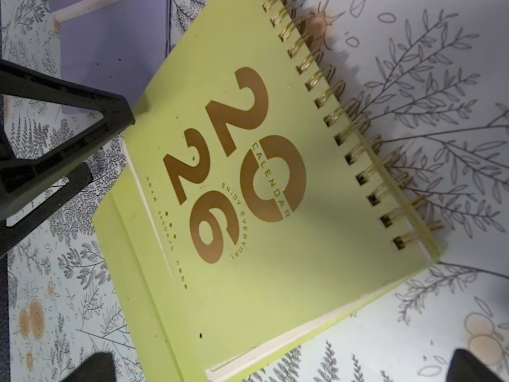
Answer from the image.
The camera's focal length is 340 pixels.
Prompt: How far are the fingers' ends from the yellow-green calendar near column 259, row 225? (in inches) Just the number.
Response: 3

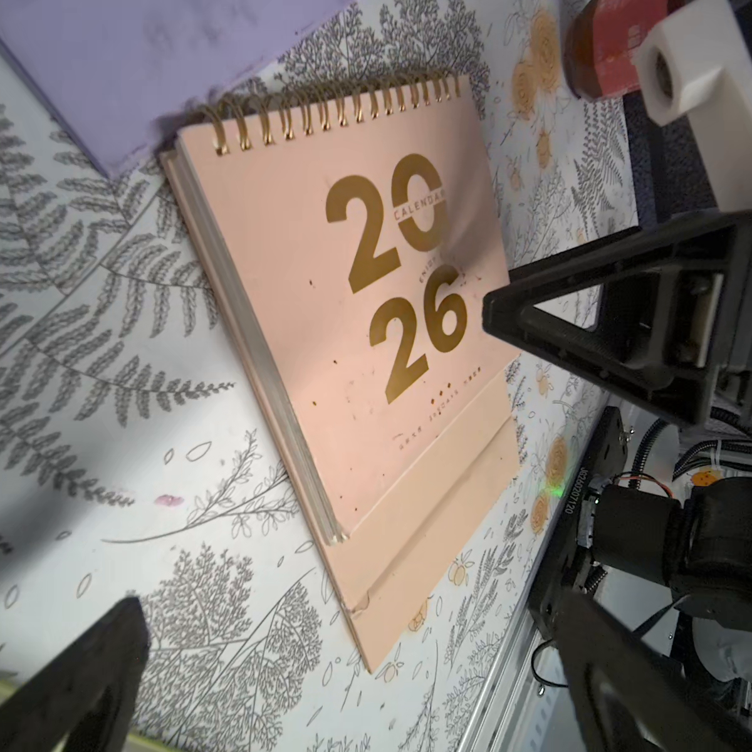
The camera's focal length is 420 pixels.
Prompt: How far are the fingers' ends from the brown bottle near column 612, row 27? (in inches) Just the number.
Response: 14

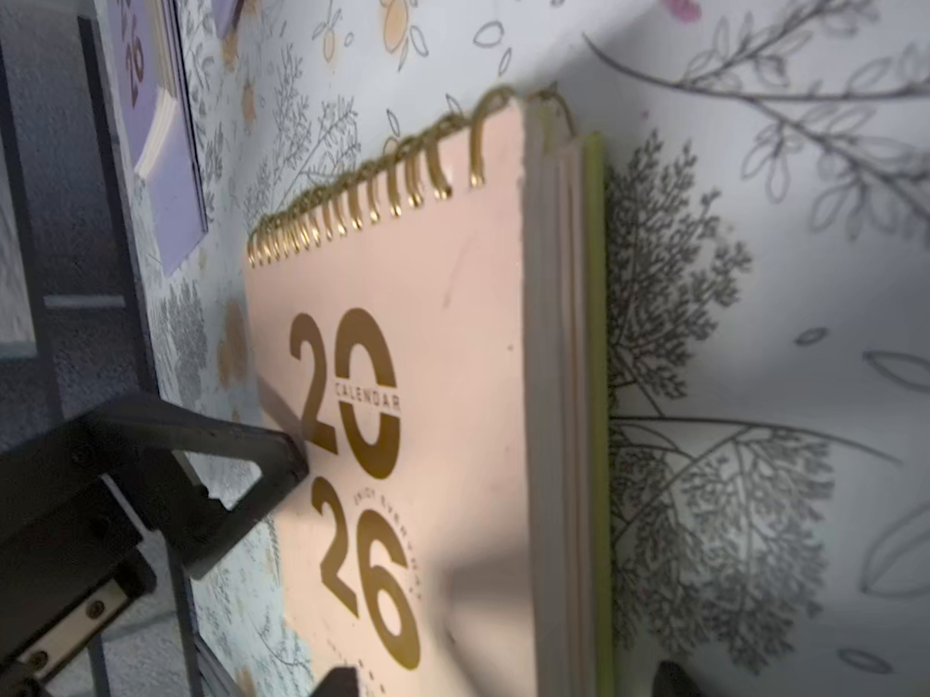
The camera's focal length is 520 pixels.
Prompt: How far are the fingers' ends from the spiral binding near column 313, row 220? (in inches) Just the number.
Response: 4

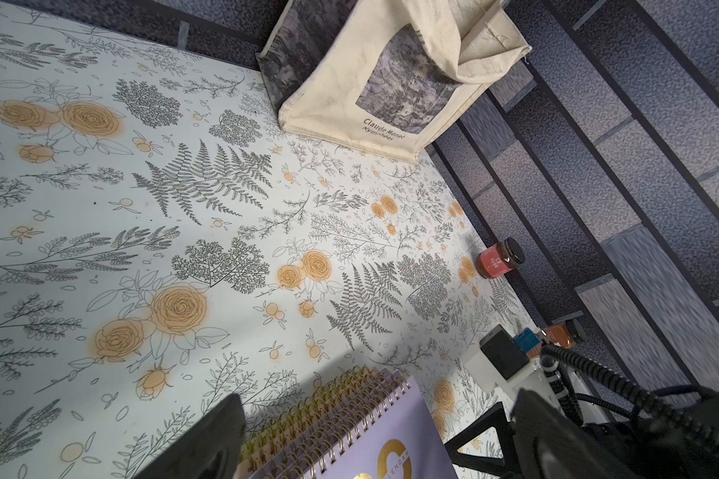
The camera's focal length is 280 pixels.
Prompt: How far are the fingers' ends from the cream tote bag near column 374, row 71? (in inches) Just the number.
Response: 18

